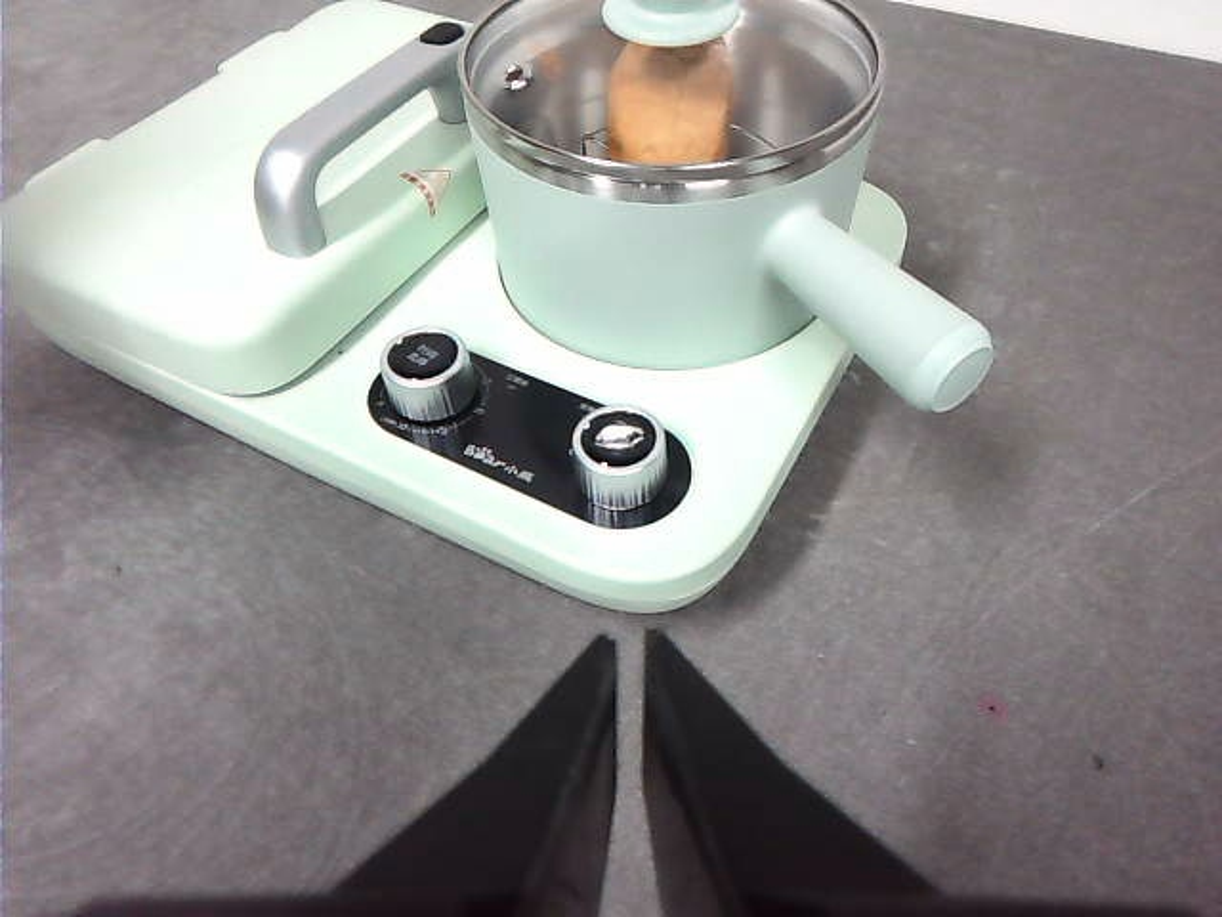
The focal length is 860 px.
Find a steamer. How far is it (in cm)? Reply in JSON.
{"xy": [669, 251], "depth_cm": 30.2}
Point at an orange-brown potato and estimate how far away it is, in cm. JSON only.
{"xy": [673, 106], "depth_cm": 32.1}
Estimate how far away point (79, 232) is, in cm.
36.2
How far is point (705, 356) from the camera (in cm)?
34.3
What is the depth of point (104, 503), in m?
0.38
